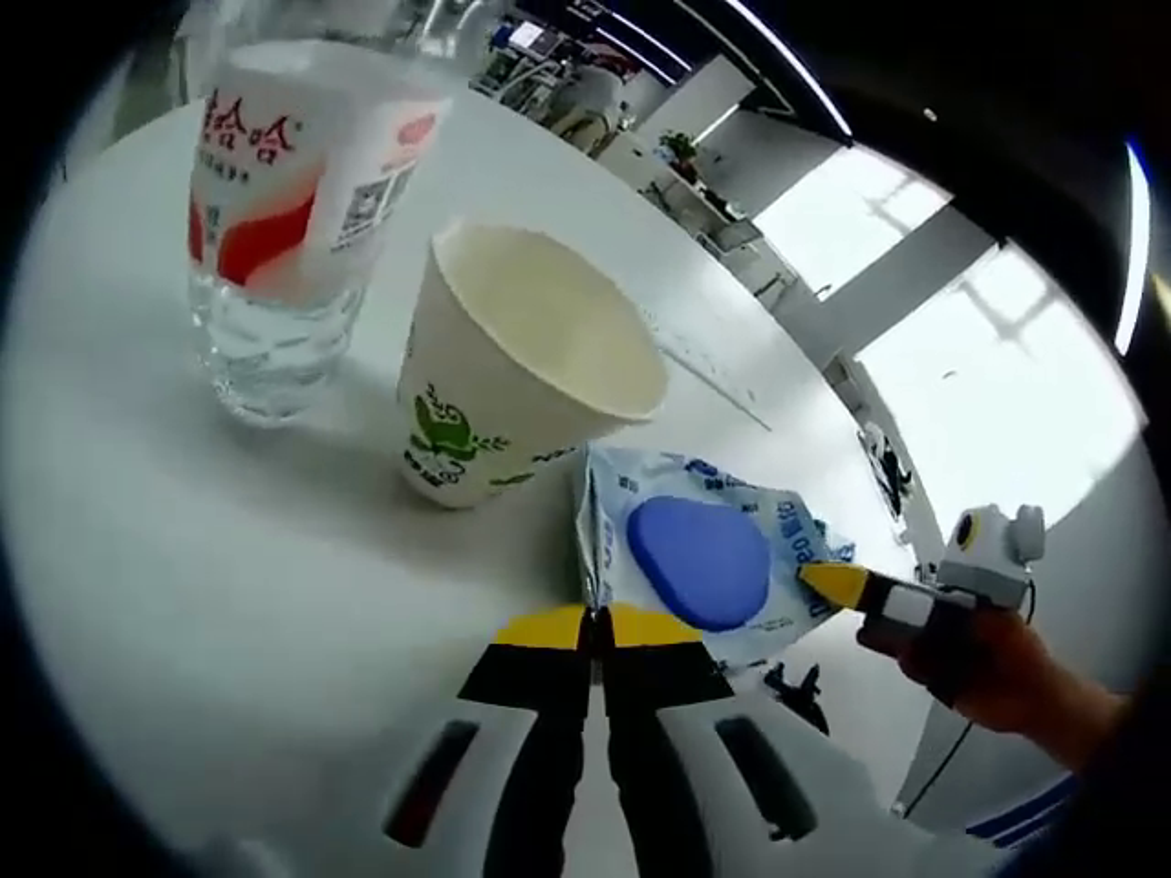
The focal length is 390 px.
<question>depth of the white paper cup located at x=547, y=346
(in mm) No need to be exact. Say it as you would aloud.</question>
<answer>One hundred twenty-three millimetres.</answer>
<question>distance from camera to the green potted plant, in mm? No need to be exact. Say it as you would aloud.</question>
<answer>Two thousand six hundred thirty millimetres.</answer>
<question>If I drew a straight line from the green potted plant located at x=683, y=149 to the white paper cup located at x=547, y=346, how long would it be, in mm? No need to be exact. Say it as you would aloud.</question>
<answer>Three thousand six hundred five millimetres.</answer>
